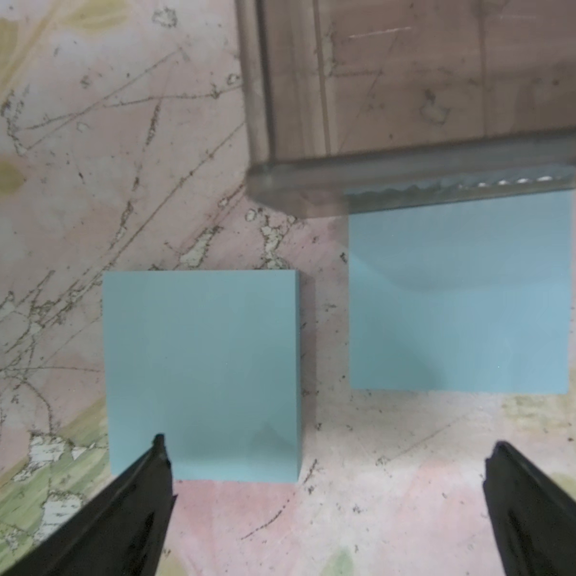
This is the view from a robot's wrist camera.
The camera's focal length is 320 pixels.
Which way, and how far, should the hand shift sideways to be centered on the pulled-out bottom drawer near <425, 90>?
Right by 3.6 cm

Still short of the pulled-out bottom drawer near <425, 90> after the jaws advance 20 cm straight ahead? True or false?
False

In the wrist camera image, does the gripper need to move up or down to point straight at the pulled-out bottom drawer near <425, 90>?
Up

